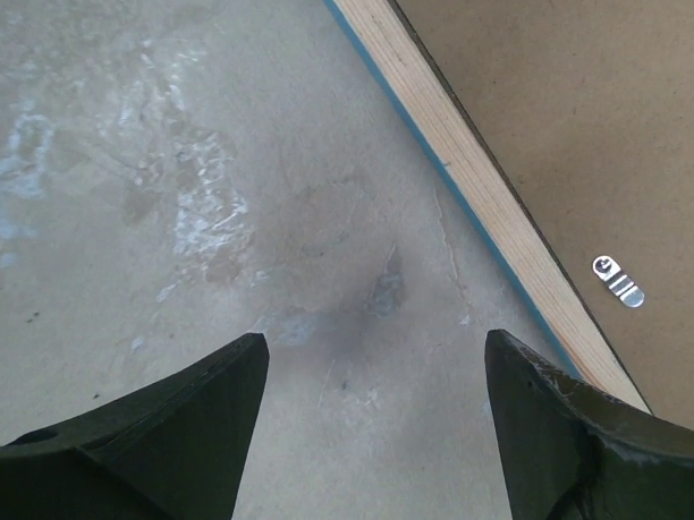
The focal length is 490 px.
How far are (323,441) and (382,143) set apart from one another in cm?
12.3

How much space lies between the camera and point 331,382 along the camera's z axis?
0.651ft

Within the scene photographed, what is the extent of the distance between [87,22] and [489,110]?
0.455 ft

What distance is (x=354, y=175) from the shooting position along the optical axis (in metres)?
0.18

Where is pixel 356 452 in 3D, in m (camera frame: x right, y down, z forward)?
(0.005, 0.081, 0.205)

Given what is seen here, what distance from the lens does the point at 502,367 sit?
0.12 metres

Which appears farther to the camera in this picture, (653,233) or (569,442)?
(653,233)

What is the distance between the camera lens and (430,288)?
190 millimetres

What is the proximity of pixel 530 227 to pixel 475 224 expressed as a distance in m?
0.02

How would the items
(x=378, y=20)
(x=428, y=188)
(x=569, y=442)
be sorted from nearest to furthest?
(x=569, y=442) → (x=378, y=20) → (x=428, y=188)

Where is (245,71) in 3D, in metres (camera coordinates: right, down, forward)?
(-0.035, -0.065, 0.174)

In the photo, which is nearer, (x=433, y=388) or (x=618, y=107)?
(x=618, y=107)

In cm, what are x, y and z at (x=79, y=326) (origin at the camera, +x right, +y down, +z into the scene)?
(-9.9, 2.5, 19.4)

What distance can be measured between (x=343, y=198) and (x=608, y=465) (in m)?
0.14

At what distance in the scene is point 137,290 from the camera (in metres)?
0.19

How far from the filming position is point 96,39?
0.566 feet

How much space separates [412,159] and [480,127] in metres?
0.03

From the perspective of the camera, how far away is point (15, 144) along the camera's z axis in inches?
7.10

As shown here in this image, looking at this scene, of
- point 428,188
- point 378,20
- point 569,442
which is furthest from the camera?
point 428,188

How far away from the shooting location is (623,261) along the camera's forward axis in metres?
0.18

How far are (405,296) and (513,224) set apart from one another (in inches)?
1.96

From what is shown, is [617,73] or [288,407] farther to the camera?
[288,407]

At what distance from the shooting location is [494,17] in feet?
0.53
